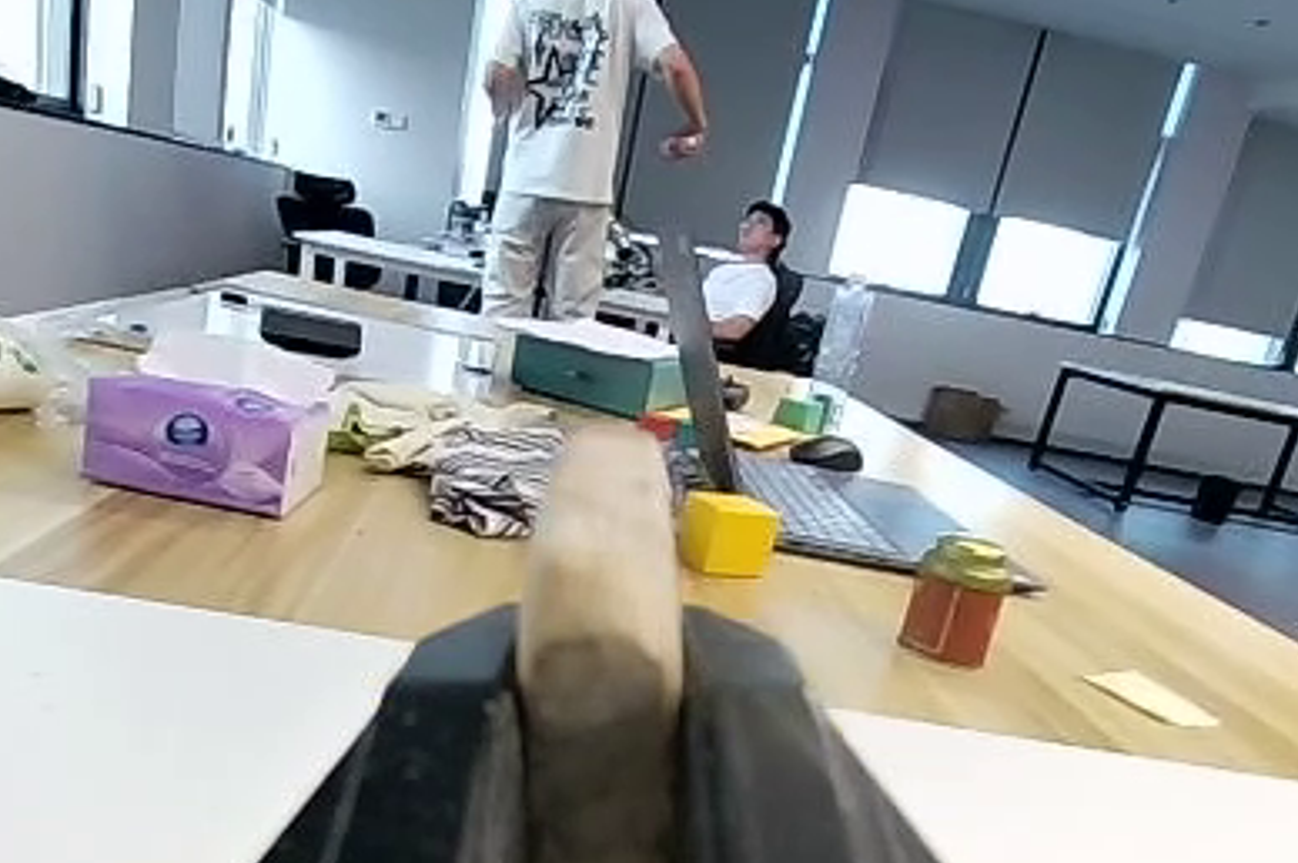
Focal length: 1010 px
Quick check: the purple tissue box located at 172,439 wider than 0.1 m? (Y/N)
N

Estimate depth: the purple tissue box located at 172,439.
Approximately 59.0 cm

